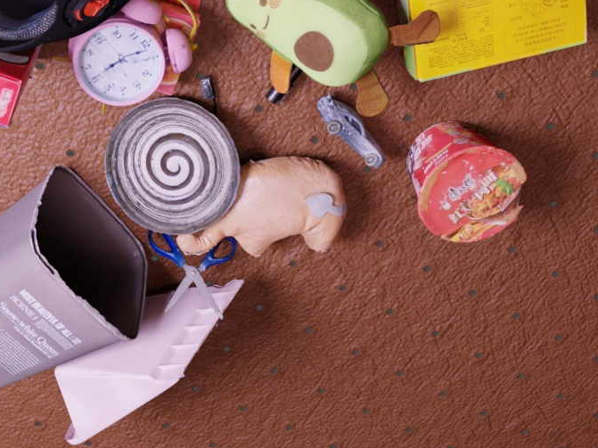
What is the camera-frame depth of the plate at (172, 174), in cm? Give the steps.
Edges: (172, 96), (172, 234)
Real span parallel to the image plane ≈ 17.6 cm
Apparent span = 234 - 96 = 138 px
Focal length ≈ 820 px
Depth = focal length * real span / apparent span = 820 * 17.6 / 138 = 104.6 cm
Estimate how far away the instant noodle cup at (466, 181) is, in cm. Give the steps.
Edges: (457, 121), (457, 242)
Real span parallel to the image plane ≈ 15.6 cm
Apparent span = 242 - 121 = 121 px
Depth = focal length * real span / apparent span = 820 * 15.6 / 121 = 105.7 cm
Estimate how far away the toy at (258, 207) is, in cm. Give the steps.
Edges: (175, 237), (342, 225)
Real span parallel to the image plane ≈ 21.9 cm
Apparent span = sqrt((342 - 175)^2 + (237 - 225)^2) = 167 px
Depth = focal length * real span / apparent span = 820 * 21.9 / 167 = 107.5 cm
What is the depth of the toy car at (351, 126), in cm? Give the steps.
Edges: (317, 102), (384, 160)
Real span parallel to the image plane ≈ 11.3 cm
Apparent span = sqrt((384 - 317)^2 + (160 - 102)^2) = 89 px
Depth = focal length * real span / apparent span = 820 * 11.3 / 89 = 104.1 cm
